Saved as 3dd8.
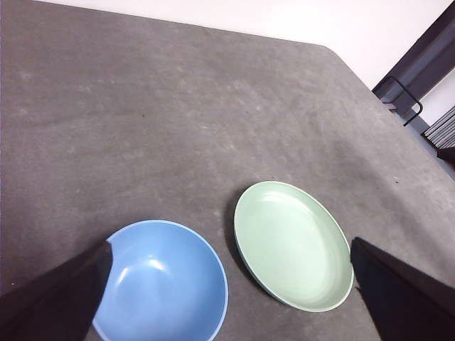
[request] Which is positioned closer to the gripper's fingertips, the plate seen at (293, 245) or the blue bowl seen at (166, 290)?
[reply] the blue bowl
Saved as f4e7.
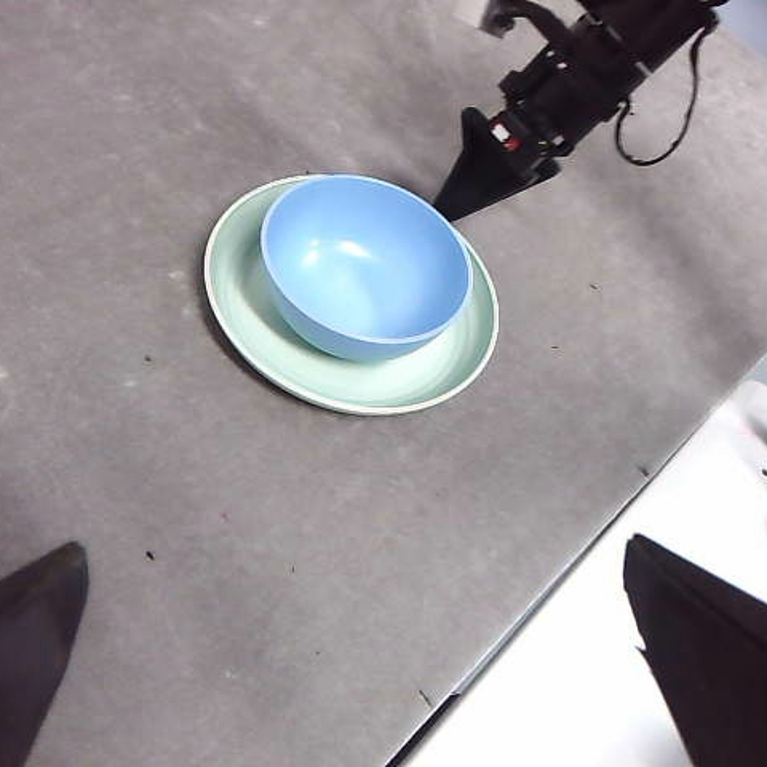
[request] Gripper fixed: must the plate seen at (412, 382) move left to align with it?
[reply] yes
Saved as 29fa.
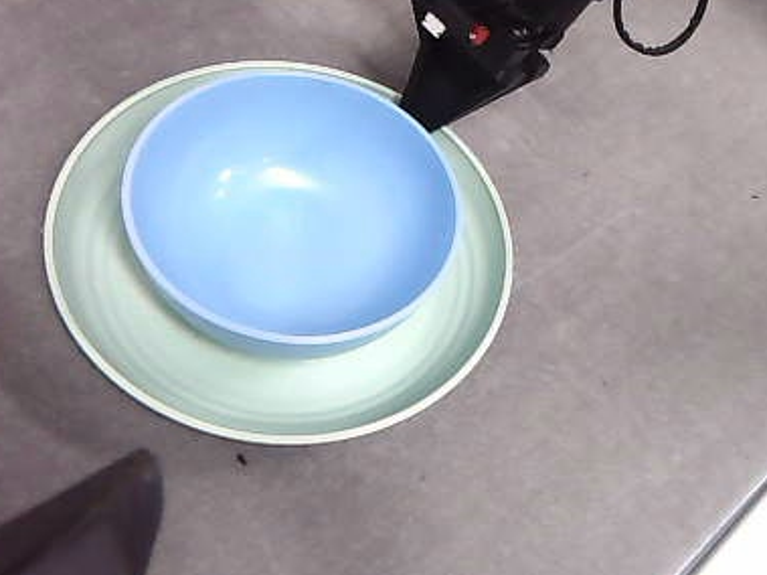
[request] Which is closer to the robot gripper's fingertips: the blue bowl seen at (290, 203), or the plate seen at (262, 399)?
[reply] the plate
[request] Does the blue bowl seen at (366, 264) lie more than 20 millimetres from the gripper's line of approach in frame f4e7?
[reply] yes
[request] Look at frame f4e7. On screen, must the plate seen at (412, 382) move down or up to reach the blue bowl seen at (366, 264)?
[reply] up
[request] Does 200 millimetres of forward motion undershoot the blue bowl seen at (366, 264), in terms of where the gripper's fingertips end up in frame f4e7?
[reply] yes
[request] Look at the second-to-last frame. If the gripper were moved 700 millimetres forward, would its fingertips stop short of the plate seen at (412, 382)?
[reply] no
